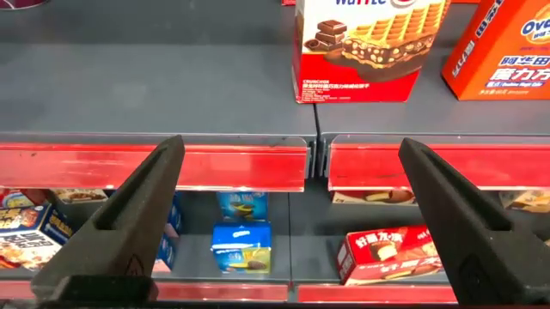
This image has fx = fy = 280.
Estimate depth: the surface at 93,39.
About 0.306m.

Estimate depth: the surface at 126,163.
About 0.218m.

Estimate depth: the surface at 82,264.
About 0.065m.

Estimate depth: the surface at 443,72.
About 0.252m.

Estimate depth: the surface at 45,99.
About 0.243m.

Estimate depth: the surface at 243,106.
About 0.236m.

